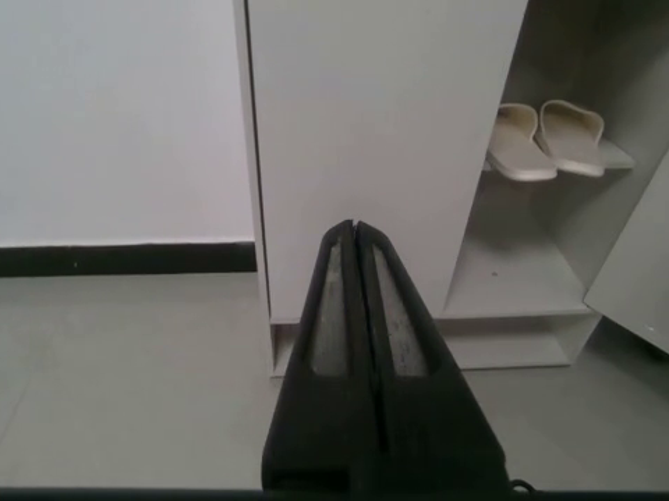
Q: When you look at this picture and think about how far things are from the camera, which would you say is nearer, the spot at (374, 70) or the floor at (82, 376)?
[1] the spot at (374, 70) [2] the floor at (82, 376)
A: [1]
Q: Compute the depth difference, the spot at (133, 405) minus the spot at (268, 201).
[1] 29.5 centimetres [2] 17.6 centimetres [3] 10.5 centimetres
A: [2]
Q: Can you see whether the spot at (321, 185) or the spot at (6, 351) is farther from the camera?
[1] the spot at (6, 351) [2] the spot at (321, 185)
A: [1]
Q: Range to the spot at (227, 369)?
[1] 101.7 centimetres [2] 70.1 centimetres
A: [2]
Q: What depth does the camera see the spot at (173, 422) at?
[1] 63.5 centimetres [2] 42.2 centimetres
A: [1]
